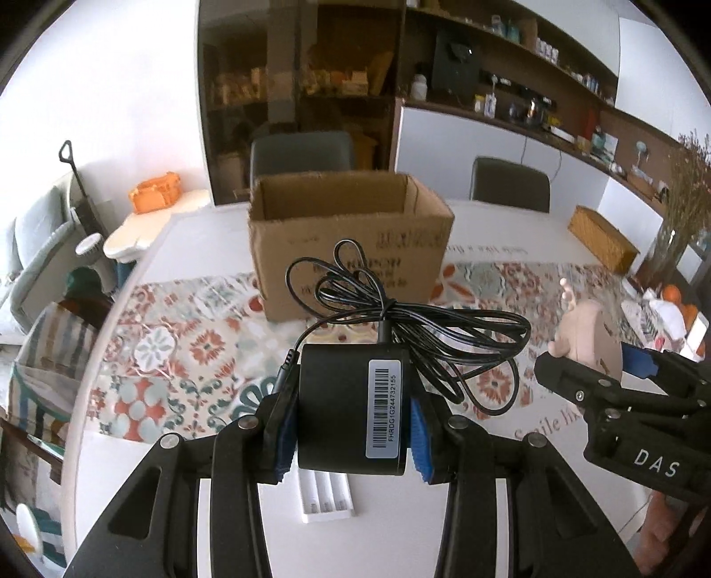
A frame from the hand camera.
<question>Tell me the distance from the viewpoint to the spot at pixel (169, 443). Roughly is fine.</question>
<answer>6 centimetres.</answer>
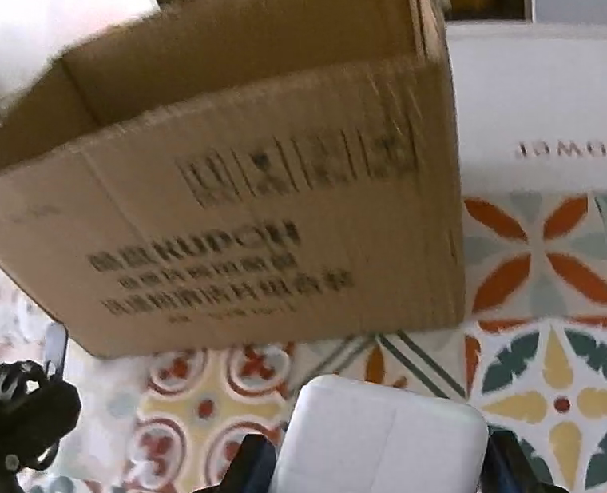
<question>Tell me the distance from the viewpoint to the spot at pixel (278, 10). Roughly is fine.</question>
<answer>26 centimetres.</answer>
